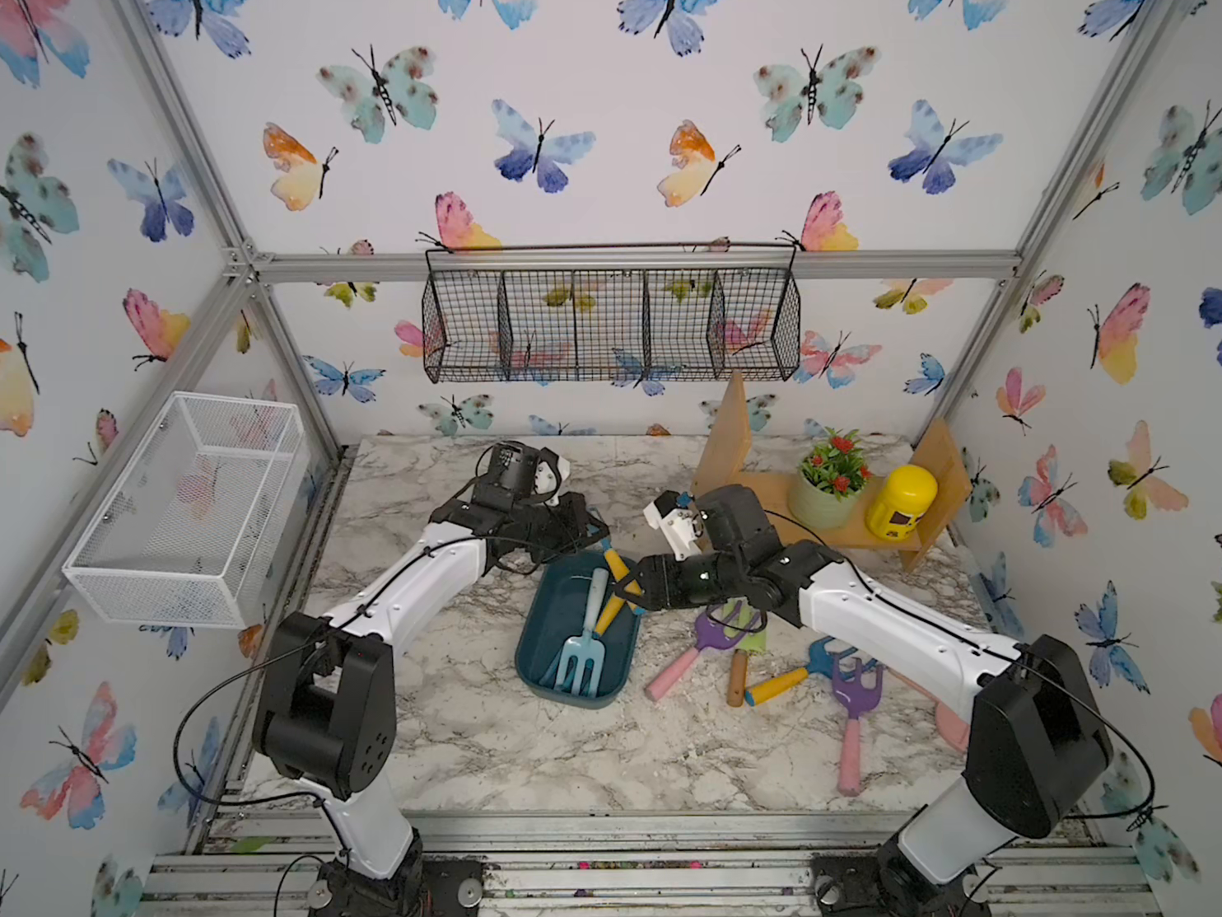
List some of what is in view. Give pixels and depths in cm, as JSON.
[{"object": "potted red flower plant", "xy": [838, 451], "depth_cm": 90.1}, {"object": "yellow canister", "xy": [907, 492], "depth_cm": 92.1}]
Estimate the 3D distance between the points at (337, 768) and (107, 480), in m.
0.431
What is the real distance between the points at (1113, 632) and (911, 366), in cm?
54.0
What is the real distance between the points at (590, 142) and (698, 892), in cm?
98.9
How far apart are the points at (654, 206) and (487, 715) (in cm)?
78.3
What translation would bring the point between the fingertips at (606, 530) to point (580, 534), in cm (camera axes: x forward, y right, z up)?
-10.9, -3.4, -0.1
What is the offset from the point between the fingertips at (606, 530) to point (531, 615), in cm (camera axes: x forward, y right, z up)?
4.8, -11.1, -12.9
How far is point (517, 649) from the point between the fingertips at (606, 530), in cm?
21.5
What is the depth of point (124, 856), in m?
0.705
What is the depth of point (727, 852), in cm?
79.5
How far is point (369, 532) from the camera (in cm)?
110.8
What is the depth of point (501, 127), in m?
0.834
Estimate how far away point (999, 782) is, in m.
0.464
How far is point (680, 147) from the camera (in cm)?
85.4
